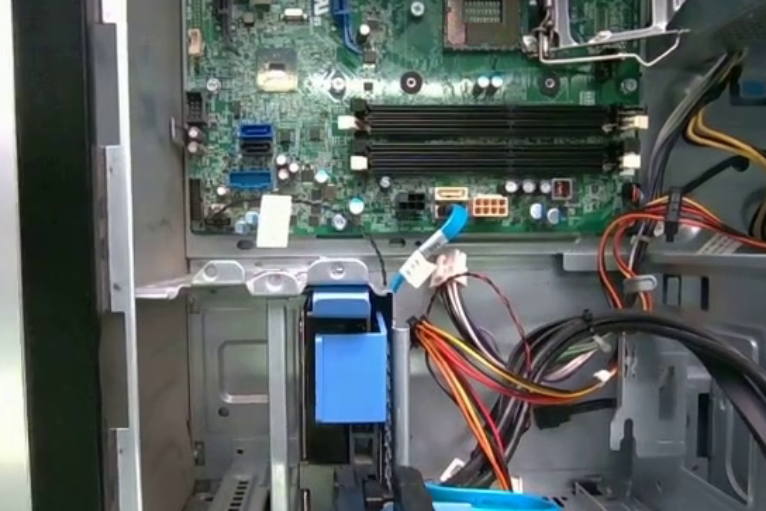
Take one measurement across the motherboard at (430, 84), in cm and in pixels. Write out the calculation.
True size ≈ 24.7 cm
Endpoints: (186, 84), (638, 84)
Size in pixels = 638 - 186 = 452 px
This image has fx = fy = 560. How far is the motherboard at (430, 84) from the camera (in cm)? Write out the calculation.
Depth = focal length * true size / size in pixels = 560 * 24.7 / 452 = 30.6 cm
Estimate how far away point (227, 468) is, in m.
0.323
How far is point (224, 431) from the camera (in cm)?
32.3
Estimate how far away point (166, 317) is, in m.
0.279
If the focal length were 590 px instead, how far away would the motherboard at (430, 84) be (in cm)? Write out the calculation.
Depth = focal length * true size / size in pixels = 590 * 24.7 / 452 = 32.2 cm
